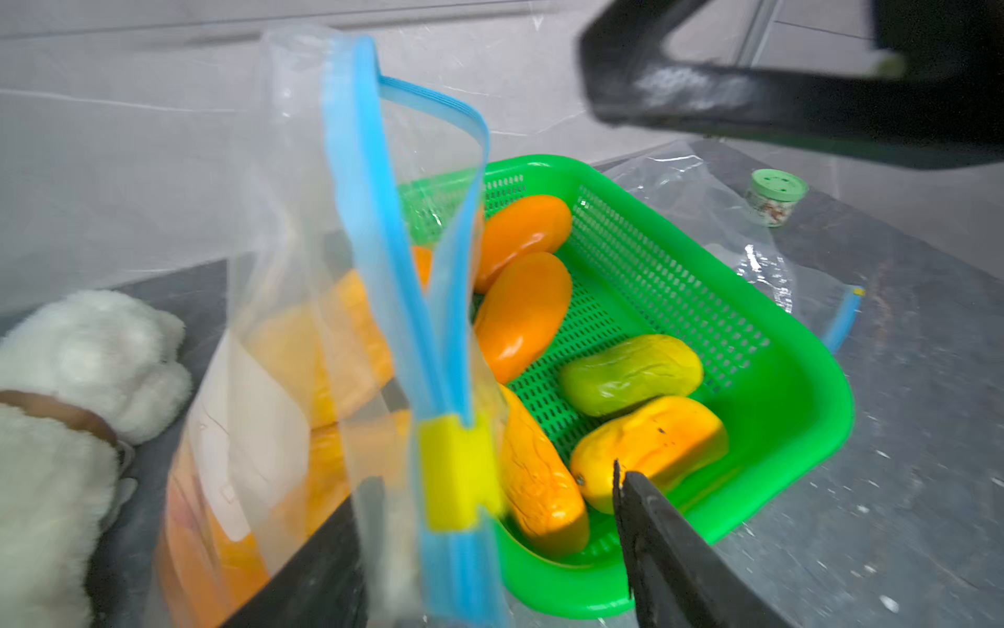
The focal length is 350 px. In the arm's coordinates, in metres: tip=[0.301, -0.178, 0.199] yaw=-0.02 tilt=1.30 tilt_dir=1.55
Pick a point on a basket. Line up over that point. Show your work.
Basket: pixel (787, 435)
Spot straight below the gripper: (503, 586)
Error right in the image ~ 0.175 m
Error up in the image ~ 0.071 m
Image right, in the arm's axes = (cos(yaw), sin(yaw)) = (cos(-0.02), sin(-0.02)) = (1.000, -0.020)
Image up, in the arm's axes = (-sin(yaw), cos(yaw)) = (0.020, 1.000)
Move = error right * image right + error up * image up = 0.175 * (1.000, -0.020) + 0.071 * (0.020, 1.000) = (0.176, 0.067) m
Goal = tip + move = (0.301, -0.178) + (0.176, 0.067) = (0.477, -0.111) m
Length of the move = sqrt(0.176**2 + 0.067**2) = 0.188 m
Lined up before the move (within 0.02 m)? 0.188 >= 0.02, so no
